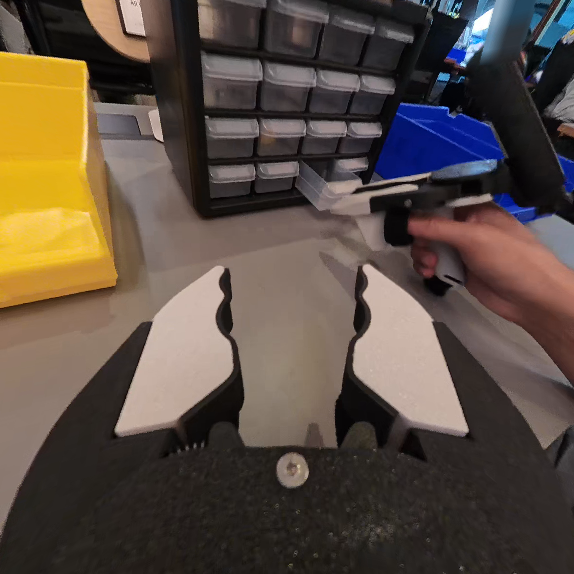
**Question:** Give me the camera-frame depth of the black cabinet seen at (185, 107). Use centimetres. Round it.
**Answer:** 23cm

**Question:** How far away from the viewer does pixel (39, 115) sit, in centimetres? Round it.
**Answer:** 33cm

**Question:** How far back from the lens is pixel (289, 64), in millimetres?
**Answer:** 250mm

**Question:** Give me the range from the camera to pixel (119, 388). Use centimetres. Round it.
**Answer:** 7cm

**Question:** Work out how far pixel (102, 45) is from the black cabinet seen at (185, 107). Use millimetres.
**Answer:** 1711mm

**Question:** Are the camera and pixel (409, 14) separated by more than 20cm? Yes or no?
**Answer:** yes

